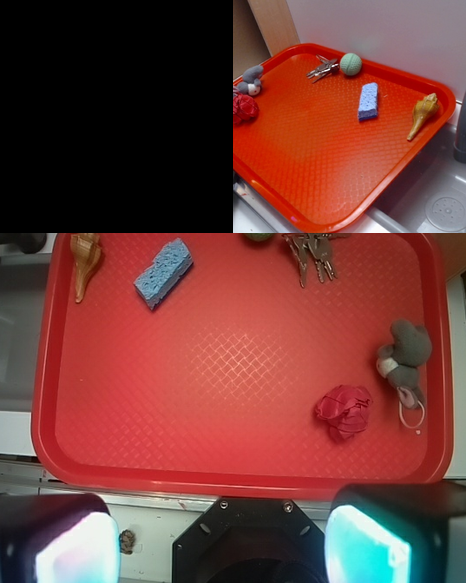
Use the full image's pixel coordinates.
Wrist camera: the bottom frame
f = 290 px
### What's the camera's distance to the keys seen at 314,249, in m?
The z-distance from the camera to the keys seen at 314,249 is 0.297 m.

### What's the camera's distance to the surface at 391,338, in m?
The z-distance from the camera to the surface at 391,338 is 0.299 m.

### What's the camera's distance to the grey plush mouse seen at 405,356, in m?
The z-distance from the camera to the grey plush mouse seen at 405,356 is 0.255 m.

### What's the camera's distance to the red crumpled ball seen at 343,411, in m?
The z-distance from the camera to the red crumpled ball seen at 343,411 is 0.263 m.

